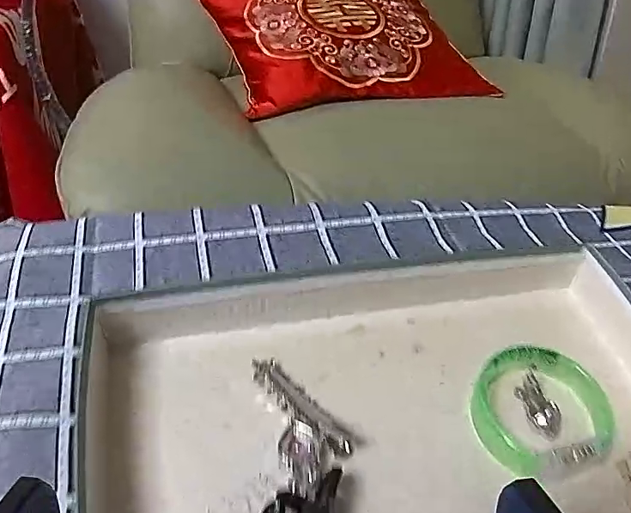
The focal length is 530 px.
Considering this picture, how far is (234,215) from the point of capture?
1.156ft

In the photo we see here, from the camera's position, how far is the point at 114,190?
50.6cm

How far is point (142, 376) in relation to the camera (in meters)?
0.240

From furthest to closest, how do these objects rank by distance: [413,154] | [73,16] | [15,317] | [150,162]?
[73,16] > [413,154] > [150,162] > [15,317]

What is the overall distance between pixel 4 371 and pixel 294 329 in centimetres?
15.4

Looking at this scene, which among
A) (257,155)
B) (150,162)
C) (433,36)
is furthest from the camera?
(433,36)

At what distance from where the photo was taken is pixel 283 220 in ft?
1.163

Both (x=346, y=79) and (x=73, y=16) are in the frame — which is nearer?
(x=346, y=79)

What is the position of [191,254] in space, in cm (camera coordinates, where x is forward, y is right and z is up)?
(32.3, -7.6, 0.2)

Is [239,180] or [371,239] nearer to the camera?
[371,239]

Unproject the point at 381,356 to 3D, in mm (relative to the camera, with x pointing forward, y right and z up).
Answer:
(263, 34, -50)

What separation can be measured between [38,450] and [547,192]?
644mm

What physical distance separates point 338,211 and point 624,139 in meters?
0.639

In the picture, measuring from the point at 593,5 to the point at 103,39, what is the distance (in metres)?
1.263

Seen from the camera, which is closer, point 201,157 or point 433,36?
point 201,157

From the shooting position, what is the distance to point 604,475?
0.214 m

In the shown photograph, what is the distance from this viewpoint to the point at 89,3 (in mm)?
1265

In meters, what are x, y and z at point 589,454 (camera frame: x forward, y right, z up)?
(0.220, 0.135, -0.090)

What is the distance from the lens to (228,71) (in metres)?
0.973

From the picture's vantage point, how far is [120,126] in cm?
59.3

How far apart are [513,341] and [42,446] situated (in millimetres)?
248

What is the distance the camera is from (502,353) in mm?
252

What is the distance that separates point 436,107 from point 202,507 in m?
0.694
